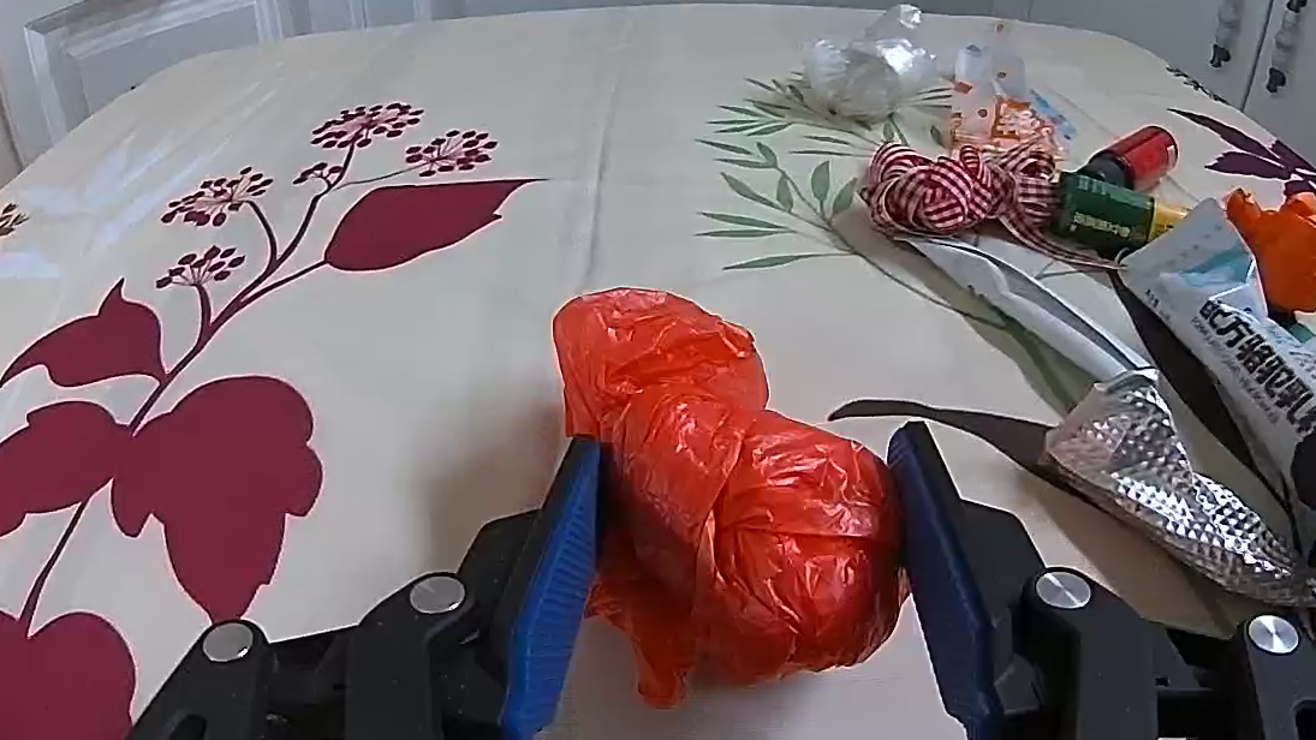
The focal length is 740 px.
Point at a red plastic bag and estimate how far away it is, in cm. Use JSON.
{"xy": [746, 560], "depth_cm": 9.4}
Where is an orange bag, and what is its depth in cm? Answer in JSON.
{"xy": [1293, 250], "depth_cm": 19.8}
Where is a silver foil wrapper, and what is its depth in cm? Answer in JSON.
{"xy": [1120, 451], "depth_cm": 14.9}
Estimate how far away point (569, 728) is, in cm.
11.0
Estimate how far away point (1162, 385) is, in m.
0.189
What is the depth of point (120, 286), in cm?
20.4
